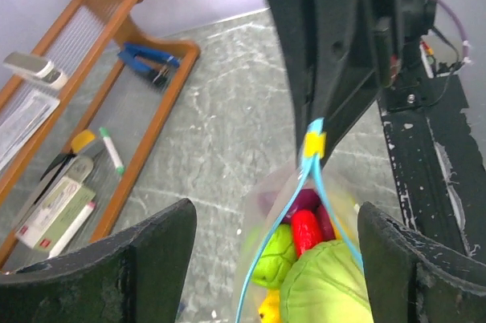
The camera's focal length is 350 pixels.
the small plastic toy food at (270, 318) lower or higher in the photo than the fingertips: lower
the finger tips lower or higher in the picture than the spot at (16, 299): higher
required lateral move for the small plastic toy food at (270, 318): left
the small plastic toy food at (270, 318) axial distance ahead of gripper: 19mm
